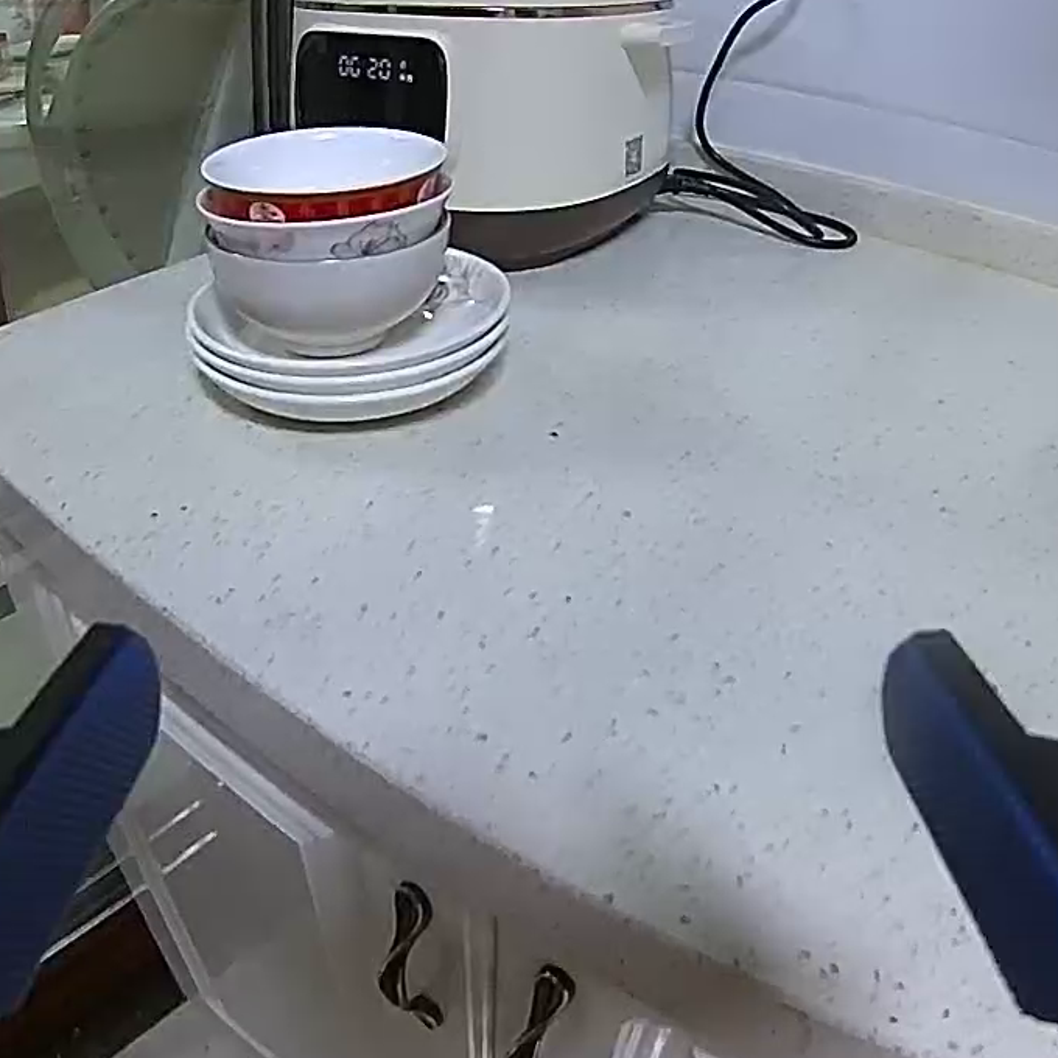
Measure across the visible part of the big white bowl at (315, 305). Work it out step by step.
Physical size ≈ 8.2 cm
Edge pixels: (227, 303), (435, 285)
Apparent size = √((435 - 227)² + (303 - 285)²) = 209 px
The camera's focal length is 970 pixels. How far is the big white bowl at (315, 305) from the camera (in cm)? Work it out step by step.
Depth = focal length × physical size / apparent size = 970 × 8.2 / 209 = 38.1 cm
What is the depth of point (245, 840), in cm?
38.5
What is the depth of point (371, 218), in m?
0.341
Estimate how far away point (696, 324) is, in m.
0.493
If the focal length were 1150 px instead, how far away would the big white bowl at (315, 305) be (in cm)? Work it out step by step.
Depth = focal length × physical size / apparent size = 1150 × 8.2 / 209 = 45.1 cm
